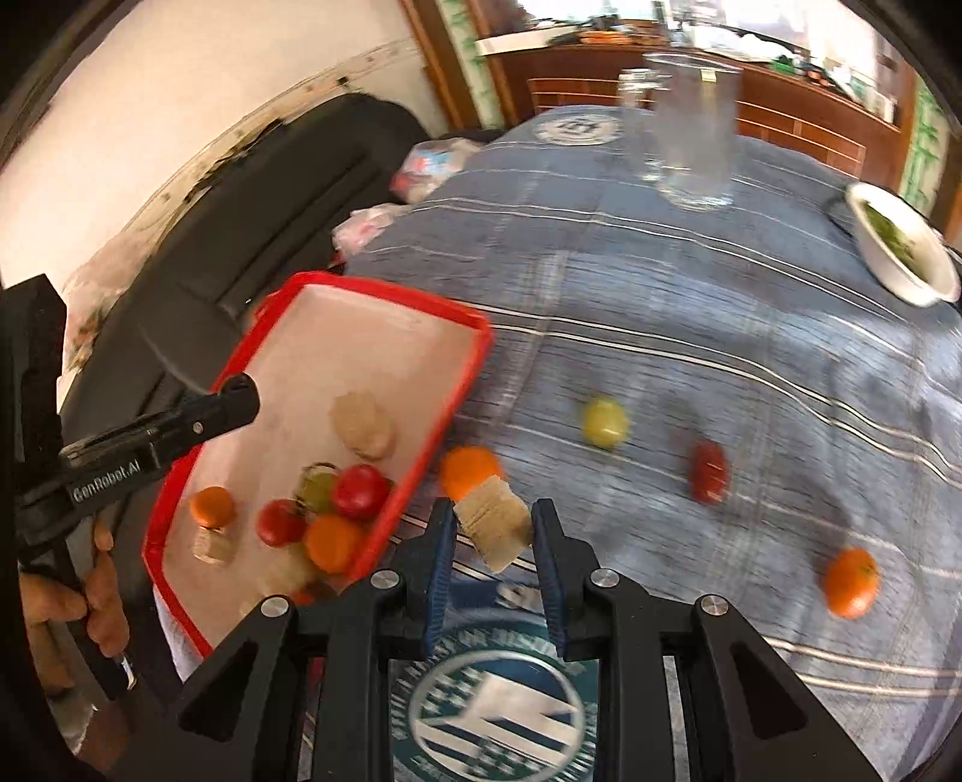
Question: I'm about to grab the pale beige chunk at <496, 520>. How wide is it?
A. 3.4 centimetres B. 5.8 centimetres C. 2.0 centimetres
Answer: C

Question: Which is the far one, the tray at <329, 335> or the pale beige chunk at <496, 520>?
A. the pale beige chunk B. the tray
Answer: B

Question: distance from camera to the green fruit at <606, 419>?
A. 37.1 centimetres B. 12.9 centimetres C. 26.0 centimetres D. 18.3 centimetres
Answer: D

